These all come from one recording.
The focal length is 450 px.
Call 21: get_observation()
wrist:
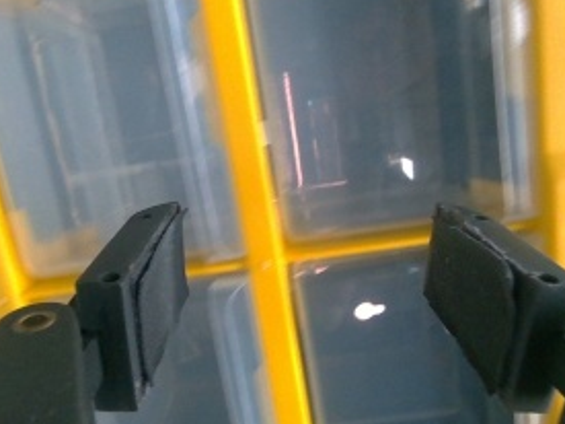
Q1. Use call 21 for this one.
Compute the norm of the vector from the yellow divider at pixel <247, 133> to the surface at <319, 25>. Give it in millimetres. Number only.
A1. 42

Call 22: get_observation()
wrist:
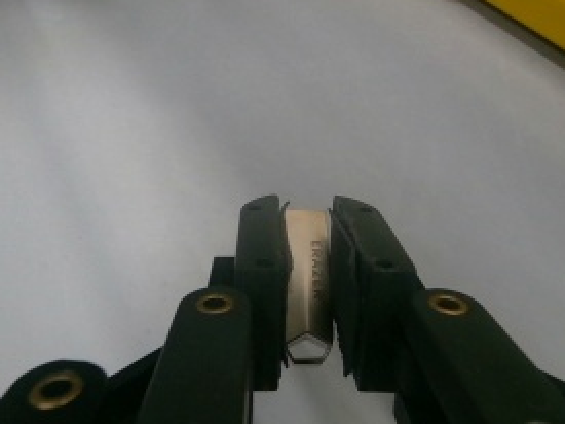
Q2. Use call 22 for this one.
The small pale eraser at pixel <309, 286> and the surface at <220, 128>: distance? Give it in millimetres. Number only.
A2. 92

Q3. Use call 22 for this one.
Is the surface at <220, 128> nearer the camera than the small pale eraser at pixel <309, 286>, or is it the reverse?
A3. small pale eraser at pixel <309, 286>

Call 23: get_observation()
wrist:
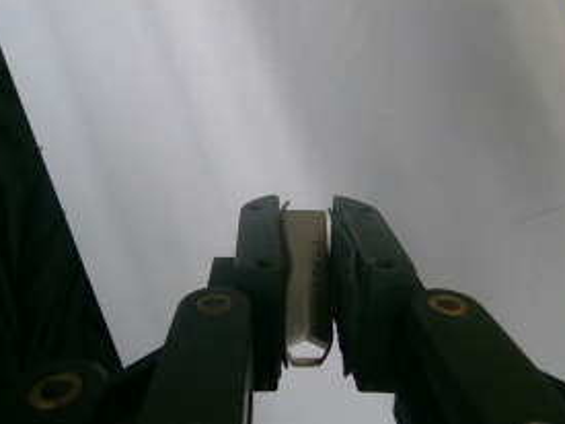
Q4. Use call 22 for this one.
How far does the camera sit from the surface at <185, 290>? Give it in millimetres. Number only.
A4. 130

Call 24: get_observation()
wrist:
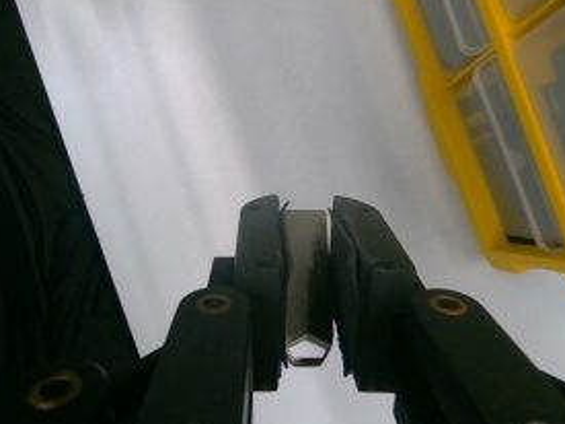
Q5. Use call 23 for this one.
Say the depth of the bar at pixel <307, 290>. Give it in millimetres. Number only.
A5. 93

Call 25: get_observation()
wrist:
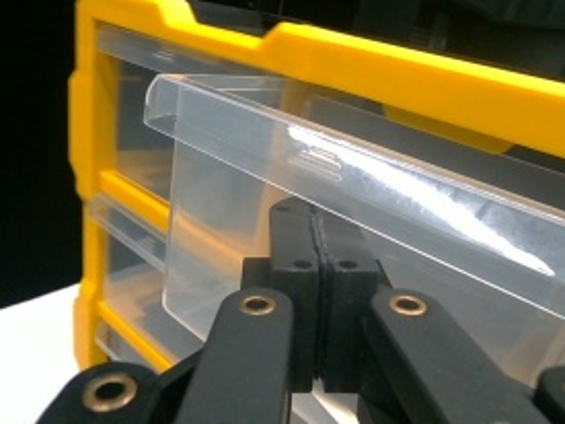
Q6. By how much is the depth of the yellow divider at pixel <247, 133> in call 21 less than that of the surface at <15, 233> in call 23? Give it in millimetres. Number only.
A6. 165

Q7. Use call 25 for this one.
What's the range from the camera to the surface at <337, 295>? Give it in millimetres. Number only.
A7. 82

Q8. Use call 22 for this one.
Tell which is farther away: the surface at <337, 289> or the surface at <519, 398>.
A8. surface at <337, 289>

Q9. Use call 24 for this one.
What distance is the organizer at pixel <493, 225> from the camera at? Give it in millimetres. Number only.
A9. 323

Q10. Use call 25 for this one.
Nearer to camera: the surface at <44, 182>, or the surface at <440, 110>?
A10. surface at <440, 110>

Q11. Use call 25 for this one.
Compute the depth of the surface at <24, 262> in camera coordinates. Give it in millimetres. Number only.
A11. 985

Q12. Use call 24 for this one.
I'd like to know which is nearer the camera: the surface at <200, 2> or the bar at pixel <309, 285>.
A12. bar at pixel <309, 285>

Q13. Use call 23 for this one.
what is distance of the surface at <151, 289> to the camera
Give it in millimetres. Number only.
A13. 234

